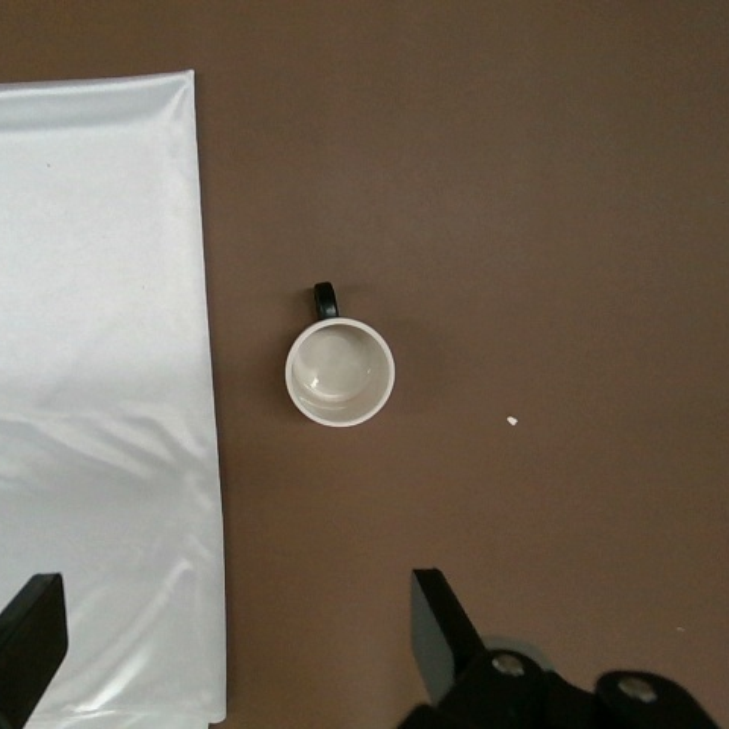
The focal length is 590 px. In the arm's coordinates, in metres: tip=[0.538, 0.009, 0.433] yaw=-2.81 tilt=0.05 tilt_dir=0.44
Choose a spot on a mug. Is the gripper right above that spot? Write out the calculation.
Mug: at (340, 371)
Going straight down, the gripper lands at: (282, 378)
Offset right in the picture ≈ 0.059 m
Offset up in the picture ≈ 0.002 m
Picture right, in the arm's axes = (cos(yaw), sin(yaw)) = (cos(-2.81), sin(-2.81)) = (-0.946, -0.326)
Picture up, in the arm's axes = (-sin(yaw), cos(yaw)) = (0.326, -0.946)
Move = offset right * picture right + offset up * picture up = 0.059 * (-0.946, -0.326) + 0.002 * (0.326, -0.946) = (-0.055, -0.021) m
New position = tip + move = (0.538, 0.009) + (-0.055, -0.021) = (0.483, -0.012) m
Distance to move = sqrt((-0.055)^2 + (-0.021)^2) = 0.059 m
Lined up (within 0.02 m)? 0.059 >= 0.02, so no
